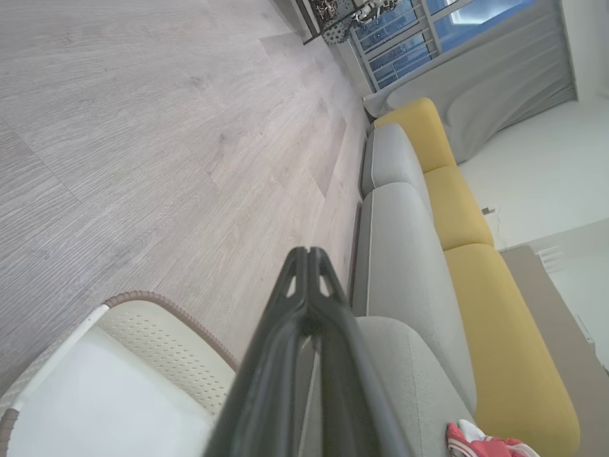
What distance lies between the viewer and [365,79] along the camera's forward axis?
3444mm

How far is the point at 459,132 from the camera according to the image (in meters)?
3.29

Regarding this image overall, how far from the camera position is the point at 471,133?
327.7 centimetres

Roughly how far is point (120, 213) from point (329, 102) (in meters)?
1.83

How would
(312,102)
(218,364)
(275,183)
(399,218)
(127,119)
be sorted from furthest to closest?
(312,102), (399,218), (275,183), (127,119), (218,364)

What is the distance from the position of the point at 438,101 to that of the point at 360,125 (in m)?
1.10

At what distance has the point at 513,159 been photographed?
9.452 feet

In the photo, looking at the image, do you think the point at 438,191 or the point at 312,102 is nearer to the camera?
the point at 312,102

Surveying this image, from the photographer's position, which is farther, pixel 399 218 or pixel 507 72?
pixel 507 72

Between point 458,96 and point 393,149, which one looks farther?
point 458,96

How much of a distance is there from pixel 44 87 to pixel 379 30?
356.2 cm

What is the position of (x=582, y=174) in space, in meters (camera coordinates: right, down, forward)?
(2.173, -0.418, 2.282)

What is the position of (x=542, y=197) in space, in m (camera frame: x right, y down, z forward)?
(1.867, -0.245, 2.328)

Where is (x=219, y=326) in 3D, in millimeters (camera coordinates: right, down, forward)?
(-179, 206, 668)

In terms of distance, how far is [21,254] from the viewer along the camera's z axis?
16.36 inches

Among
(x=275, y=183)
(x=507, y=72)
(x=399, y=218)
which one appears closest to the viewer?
(x=275, y=183)

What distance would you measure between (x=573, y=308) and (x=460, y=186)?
113.2cm

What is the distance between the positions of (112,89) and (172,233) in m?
0.32

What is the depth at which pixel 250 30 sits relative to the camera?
1337mm

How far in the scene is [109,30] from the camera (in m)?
0.66

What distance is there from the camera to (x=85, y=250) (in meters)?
0.49

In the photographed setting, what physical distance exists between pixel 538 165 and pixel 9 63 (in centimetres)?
335.3

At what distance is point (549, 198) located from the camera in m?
2.27
